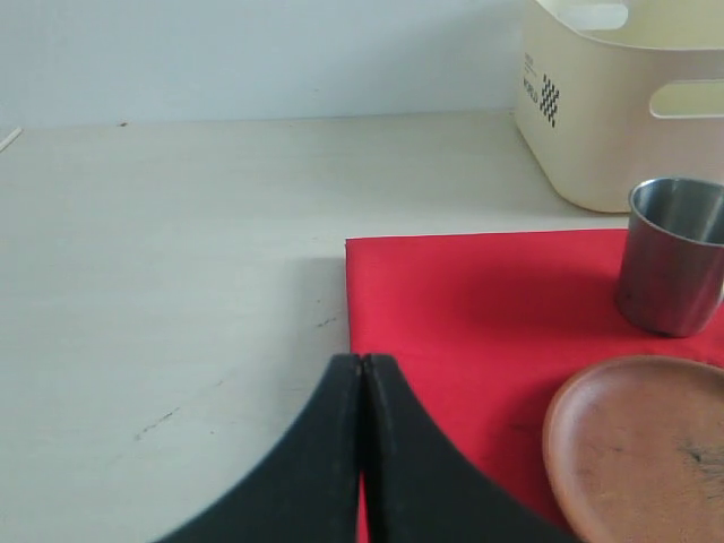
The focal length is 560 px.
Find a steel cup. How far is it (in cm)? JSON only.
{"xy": [672, 256], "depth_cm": 31.4}
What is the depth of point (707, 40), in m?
0.53
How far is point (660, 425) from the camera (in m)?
0.29
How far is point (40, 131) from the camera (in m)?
0.64
